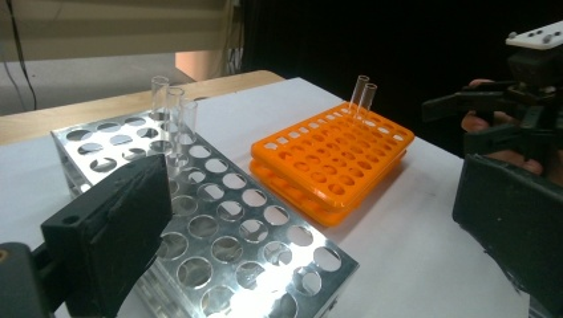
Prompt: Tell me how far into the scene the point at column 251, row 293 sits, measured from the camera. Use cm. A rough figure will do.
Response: 16

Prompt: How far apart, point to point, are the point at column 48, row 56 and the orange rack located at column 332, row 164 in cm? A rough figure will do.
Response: 149

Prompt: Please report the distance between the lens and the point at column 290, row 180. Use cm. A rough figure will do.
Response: 30

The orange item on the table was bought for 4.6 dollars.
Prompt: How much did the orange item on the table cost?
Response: The orange item cost 4.6 dollars.

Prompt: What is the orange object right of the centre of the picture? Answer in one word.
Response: Rack

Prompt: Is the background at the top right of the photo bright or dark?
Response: The background at the top right is very dark.

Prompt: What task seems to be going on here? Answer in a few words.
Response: Handling test tubes in racks

